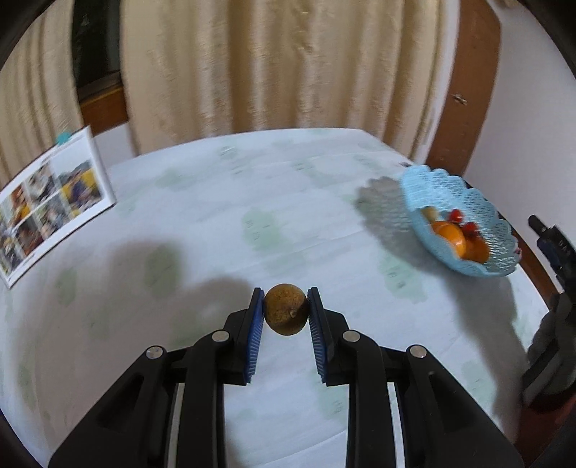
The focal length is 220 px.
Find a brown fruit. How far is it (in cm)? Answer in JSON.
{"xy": [286, 314], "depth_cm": 10.7}
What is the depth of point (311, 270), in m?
0.219
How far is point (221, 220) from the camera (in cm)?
26.2
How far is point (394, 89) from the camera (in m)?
0.680
